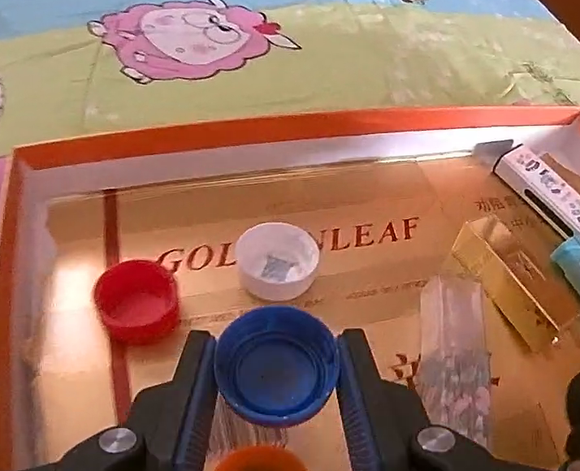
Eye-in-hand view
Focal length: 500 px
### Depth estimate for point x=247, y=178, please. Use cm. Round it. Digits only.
22

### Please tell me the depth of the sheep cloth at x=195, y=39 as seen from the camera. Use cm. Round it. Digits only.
30

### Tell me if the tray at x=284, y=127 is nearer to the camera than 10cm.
No.

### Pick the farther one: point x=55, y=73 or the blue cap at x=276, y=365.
point x=55, y=73

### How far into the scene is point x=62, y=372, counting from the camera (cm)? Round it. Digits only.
15

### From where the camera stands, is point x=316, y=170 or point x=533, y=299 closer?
point x=533, y=299

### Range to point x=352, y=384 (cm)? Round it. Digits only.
10

